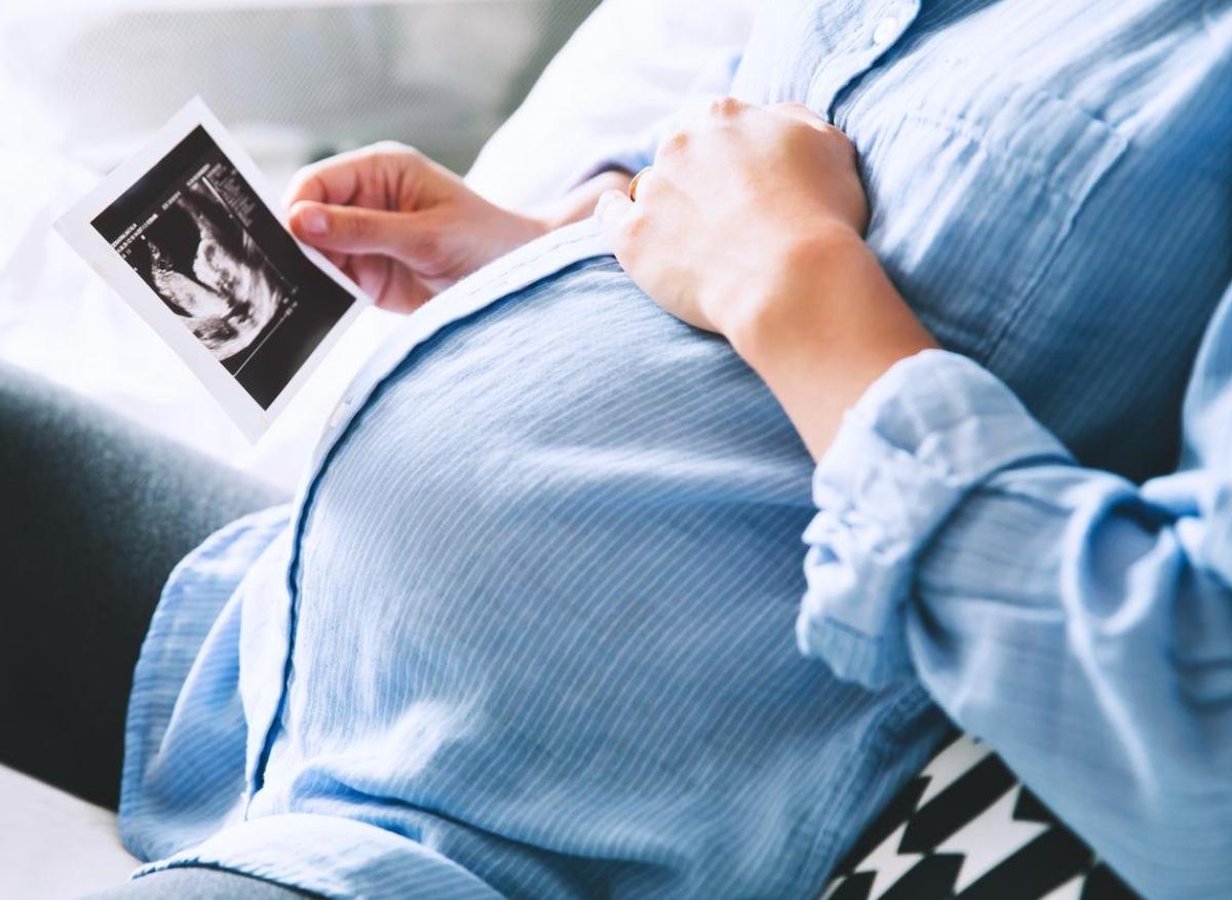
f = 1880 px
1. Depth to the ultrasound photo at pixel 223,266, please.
72.2 centimetres.
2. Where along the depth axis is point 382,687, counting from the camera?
61.7 centimetres.
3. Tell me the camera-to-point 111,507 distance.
75.4 centimetres.
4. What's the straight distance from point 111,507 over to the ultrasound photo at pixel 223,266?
11.2 centimetres.
